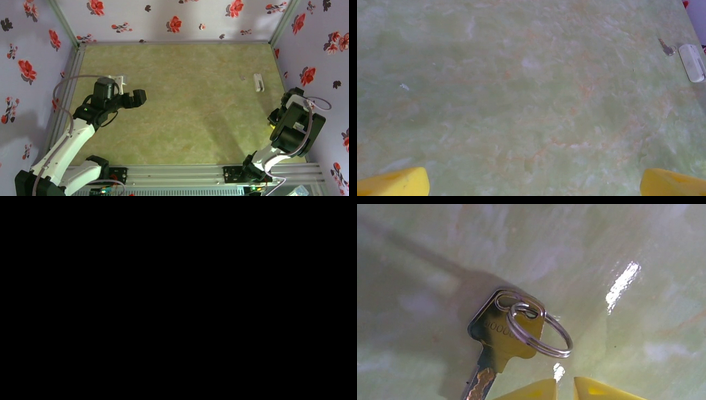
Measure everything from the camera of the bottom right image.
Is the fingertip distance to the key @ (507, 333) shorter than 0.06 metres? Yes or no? Yes.
